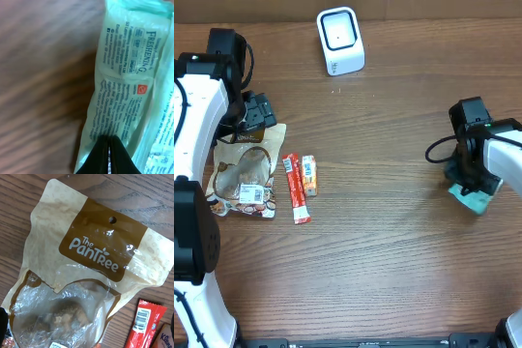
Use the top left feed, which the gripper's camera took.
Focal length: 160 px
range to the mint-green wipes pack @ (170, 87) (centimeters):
8.8
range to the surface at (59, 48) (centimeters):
9.9
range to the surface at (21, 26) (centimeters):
9.7
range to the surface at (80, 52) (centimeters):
9.9
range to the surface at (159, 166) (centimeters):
10.1
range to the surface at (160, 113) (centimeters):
9.2
